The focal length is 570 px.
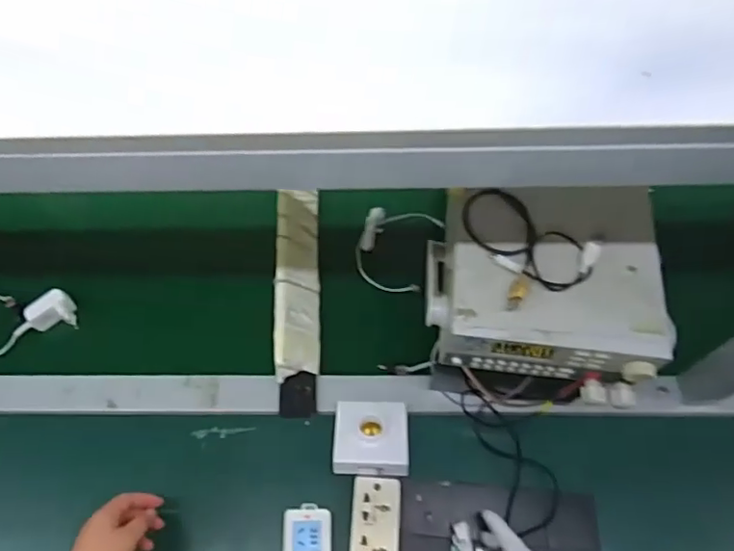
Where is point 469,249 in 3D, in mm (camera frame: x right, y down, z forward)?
(107, -26, 609)

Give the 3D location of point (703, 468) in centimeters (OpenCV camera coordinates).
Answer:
(43.2, 25.0, 75.1)

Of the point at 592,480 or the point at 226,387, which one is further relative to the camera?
the point at 592,480

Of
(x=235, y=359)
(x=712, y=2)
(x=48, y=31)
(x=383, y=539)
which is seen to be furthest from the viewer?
(x=235, y=359)

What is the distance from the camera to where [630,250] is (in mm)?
610

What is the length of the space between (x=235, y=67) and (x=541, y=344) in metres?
0.46

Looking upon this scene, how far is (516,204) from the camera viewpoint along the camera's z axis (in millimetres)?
625

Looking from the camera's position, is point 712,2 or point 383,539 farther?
point 383,539

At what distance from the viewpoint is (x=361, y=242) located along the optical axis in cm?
86.2

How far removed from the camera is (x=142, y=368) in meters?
0.83

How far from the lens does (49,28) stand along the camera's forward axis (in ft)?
2.25

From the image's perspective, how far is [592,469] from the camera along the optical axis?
87.1 centimetres

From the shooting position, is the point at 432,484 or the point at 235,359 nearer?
the point at 432,484

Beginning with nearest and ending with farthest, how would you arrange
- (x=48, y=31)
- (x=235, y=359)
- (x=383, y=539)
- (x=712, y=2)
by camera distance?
1. (x=712, y=2)
2. (x=383, y=539)
3. (x=48, y=31)
4. (x=235, y=359)

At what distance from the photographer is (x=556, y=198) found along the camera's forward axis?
0.68 meters

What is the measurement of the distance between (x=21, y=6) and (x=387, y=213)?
0.54 m

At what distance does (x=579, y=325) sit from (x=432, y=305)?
0.485 ft

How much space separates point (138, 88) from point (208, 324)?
342mm

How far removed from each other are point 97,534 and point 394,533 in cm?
31.1

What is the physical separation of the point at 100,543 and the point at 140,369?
0.31 meters

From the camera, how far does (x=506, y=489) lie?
0.67 metres

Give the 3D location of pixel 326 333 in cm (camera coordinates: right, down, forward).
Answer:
(-6.3, 8.9, 86.0)

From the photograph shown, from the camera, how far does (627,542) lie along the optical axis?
0.81 m
